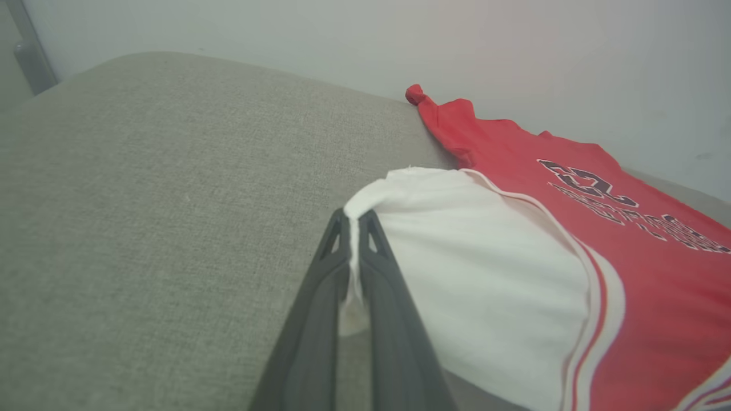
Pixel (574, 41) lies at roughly 47.0 centimeters from the camera.
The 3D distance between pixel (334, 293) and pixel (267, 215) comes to 13.3 centimeters.
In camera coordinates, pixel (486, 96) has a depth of 54.4 centimeters.
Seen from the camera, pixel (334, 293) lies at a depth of 6.9 centimeters.
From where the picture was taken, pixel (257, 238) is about 17.5 centimeters away.
